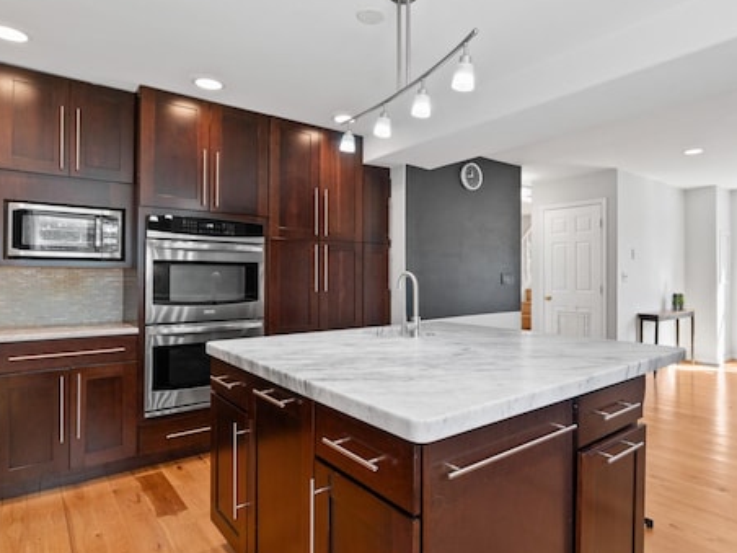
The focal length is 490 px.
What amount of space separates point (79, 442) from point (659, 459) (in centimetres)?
361

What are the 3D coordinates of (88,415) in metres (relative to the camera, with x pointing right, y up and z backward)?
(-1.64, -0.83, -3.05)

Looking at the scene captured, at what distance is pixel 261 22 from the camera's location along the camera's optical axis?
8.02ft

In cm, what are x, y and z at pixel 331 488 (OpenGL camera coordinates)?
(-9, -58, -131)

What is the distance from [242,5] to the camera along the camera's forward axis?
7.59 feet

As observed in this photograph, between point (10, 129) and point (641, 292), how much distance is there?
6.00 m

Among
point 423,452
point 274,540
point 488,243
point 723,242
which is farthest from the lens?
point 723,242

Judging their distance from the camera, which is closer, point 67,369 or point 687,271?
point 67,369

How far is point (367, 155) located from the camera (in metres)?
4.19

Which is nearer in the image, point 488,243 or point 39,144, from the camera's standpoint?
point 39,144

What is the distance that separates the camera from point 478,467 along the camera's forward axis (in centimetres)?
114

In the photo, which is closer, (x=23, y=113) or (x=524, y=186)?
(x=23, y=113)

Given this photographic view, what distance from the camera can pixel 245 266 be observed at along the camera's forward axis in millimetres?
3618

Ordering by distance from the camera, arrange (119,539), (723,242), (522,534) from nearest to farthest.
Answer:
(522,534) → (119,539) → (723,242)

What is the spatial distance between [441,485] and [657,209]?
6.16 m

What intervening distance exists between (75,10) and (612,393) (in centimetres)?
280

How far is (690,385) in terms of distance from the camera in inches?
195

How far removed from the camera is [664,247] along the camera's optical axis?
237 inches

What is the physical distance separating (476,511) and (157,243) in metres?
2.73

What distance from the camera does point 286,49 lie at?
2.71 meters

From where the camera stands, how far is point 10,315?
3.35m

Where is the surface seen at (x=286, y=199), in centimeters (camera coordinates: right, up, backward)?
(-61, 57, -382)

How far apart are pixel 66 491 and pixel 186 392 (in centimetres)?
81
